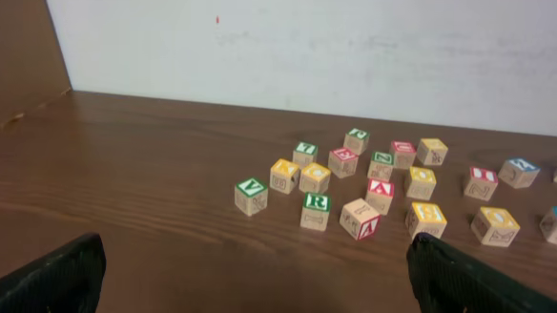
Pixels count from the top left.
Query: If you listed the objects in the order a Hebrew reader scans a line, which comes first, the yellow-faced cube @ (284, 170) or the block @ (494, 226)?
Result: The block.
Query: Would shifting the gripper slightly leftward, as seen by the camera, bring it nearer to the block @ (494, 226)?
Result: No.
